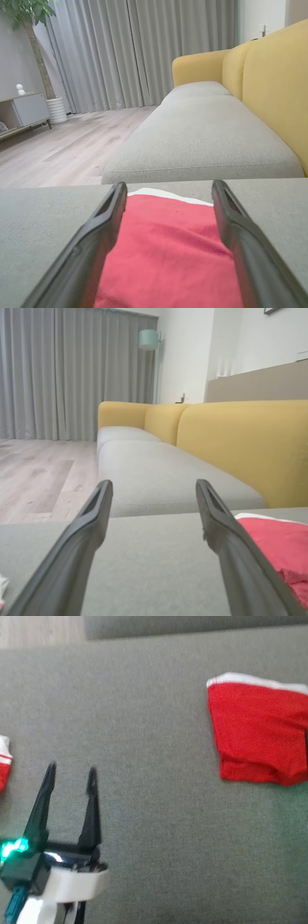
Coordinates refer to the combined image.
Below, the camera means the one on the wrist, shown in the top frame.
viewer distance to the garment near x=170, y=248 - 17.9 cm
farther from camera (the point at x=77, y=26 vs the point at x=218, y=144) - The point at x=77, y=26
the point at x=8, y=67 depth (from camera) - 285.4 cm
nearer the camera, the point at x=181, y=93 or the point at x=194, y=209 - The point at x=194, y=209
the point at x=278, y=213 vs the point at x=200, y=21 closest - The point at x=278, y=213
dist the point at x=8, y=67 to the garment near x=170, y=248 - 347.2 cm
